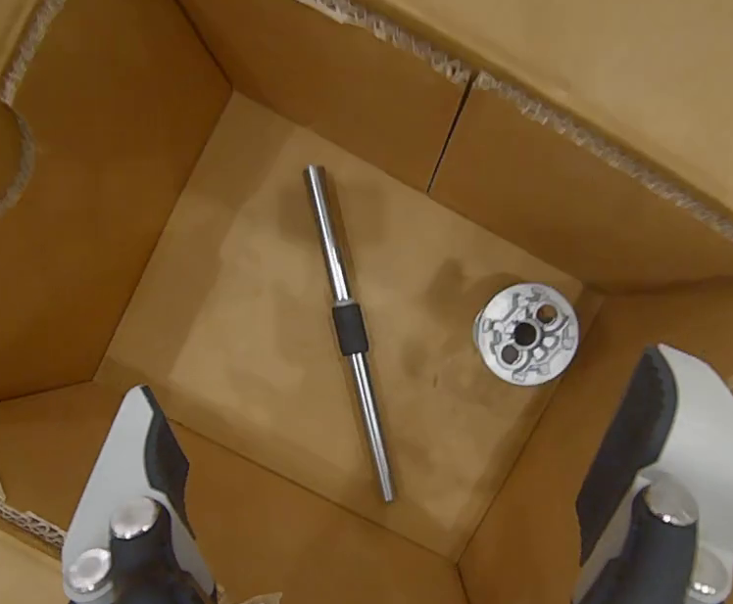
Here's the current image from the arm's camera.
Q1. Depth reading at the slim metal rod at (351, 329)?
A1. I'd say 30.5 cm.

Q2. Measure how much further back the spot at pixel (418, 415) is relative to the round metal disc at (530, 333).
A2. The spot at pixel (418, 415) is 5.2 cm farther back.

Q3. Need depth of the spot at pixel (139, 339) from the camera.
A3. That's 32.7 cm.

